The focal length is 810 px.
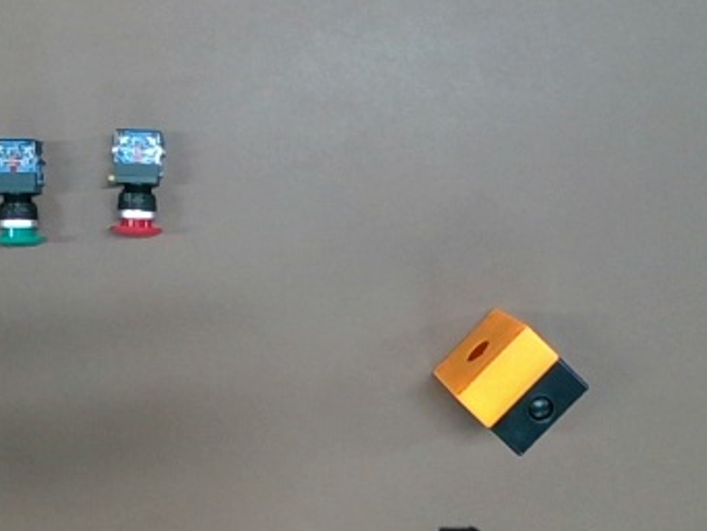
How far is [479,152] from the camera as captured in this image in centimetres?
64.2

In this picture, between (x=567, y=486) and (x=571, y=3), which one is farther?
(x=567, y=486)

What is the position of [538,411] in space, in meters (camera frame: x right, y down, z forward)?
(0.130, 0.104, 0.594)

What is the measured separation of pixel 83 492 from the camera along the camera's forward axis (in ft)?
2.074

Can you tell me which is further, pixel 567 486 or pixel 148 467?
pixel 567 486

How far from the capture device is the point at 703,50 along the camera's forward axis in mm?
655

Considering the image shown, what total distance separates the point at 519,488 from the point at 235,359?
25.7 centimetres

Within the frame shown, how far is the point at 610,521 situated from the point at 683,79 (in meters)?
0.363

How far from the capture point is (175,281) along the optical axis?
0.622m

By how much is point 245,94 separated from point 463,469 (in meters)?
0.350

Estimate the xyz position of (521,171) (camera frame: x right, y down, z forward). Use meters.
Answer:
(0.129, -0.074, 0.648)

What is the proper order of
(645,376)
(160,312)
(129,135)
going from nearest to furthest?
(129,135), (160,312), (645,376)

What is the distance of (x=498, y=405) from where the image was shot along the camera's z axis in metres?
0.589

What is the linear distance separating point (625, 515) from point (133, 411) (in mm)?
415

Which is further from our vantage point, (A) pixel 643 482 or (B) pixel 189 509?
(A) pixel 643 482

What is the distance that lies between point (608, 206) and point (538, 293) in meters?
0.088

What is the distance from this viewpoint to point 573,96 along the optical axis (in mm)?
646

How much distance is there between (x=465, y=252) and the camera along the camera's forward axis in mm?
650

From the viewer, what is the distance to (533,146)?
2.123 feet

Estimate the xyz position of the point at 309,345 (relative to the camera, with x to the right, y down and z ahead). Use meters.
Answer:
(-0.036, 0.063, 0.643)

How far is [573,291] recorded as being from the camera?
66.6cm

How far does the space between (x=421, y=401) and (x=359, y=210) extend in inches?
6.41

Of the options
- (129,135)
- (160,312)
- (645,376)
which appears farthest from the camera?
(645,376)
